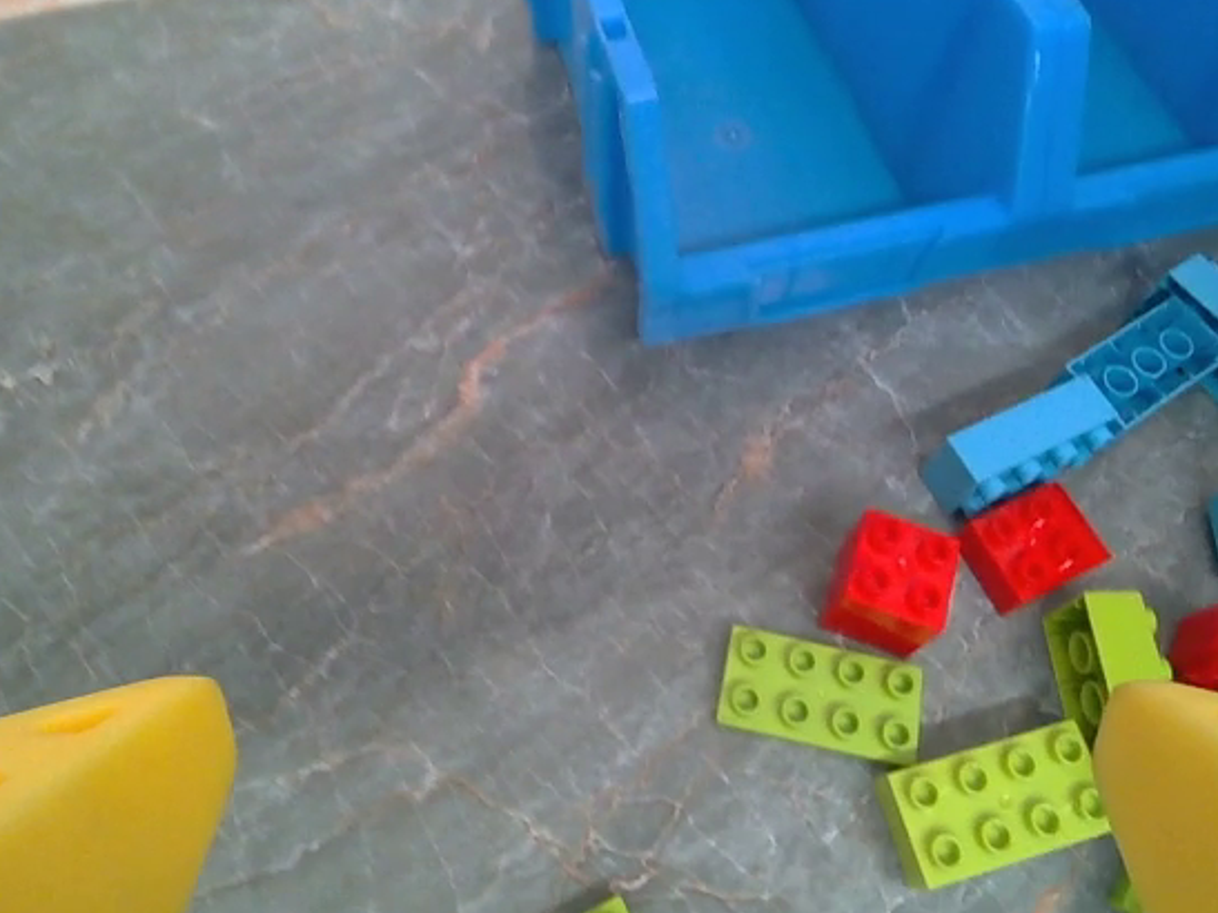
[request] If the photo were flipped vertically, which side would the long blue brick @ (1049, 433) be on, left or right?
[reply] Right.
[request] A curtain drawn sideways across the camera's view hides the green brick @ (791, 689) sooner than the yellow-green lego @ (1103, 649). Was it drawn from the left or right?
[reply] Left.
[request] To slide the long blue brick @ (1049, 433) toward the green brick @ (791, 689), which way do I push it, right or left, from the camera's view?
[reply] Left.
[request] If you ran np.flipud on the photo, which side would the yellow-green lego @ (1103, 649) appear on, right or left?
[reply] Right.
